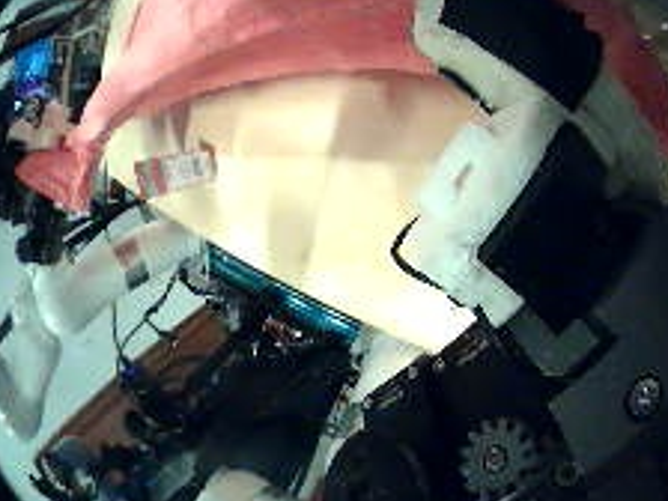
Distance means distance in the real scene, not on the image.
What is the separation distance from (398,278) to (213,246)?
13.84 inches

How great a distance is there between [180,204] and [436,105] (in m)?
0.38

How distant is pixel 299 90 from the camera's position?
0.17m

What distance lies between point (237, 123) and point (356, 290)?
0.23m

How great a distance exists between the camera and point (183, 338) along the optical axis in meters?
1.36

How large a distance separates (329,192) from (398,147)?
7.4cm

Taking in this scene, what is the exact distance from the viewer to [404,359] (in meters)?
0.24

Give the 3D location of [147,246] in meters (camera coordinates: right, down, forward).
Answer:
(-0.315, -0.005, 0.314)

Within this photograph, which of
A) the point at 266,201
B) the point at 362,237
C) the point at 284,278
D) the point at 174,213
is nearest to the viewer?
the point at 362,237

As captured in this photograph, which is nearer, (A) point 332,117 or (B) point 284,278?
(A) point 332,117

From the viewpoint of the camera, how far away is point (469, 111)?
128 millimetres

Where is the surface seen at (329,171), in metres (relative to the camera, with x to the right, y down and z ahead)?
(-0.004, -0.071, 0.196)

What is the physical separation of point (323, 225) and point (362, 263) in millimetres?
55

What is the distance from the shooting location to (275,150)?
0.684ft

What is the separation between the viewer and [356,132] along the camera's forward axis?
0.17m

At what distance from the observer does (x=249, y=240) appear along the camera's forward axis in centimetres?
28.1

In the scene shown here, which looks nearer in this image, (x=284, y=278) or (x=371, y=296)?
(x=371, y=296)

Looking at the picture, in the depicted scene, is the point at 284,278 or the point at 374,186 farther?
the point at 284,278

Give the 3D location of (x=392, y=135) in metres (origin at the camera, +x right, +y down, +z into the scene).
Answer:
(0.045, -0.090, 0.160)

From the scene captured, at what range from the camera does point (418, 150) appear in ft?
0.52

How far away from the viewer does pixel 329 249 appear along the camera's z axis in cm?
23.4

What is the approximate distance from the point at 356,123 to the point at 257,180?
124mm

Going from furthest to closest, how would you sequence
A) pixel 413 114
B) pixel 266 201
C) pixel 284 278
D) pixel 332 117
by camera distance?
pixel 284 278 > pixel 266 201 > pixel 332 117 > pixel 413 114
